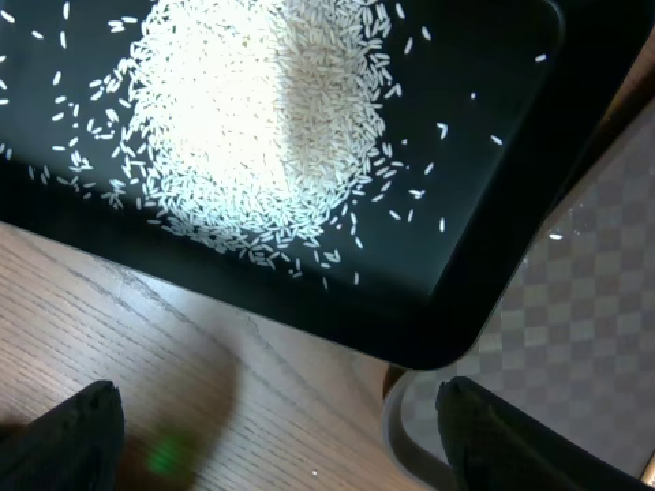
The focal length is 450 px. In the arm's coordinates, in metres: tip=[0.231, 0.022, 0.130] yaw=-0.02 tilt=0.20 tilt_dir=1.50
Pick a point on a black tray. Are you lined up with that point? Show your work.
Black tray: pixel (411, 315)
Going straight down, the gripper lands at: (272, 244)
Error right in the picture ≈ 0.075 m
Error up in the picture ≈ -0.040 m
Picture right, in the arm's axes = (cos(yaw), sin(yaw)) = (cos(-0.02), sin(-0.02)) = (1.000, -0.020)
Picture up, in the arm's axes = (-sin(yaw), cos(yaw)) = (0.020, 1.000)
Move = error right * picture right + error up * picture up = 0.075 * (1.000, -0.020) + (-0.040) * (0.020, 1.000) = (0.074, -0.042) m
New position = tip + move = (0.231, 0.022) + (0.074, -0.042) = (0.305, -0.020) m
Length of the move = sqrt(0.074^2 + (-0.042)^2) = 0.085 m
Lined up (within 0.02 m)? 0.085 >= 0.02, so no
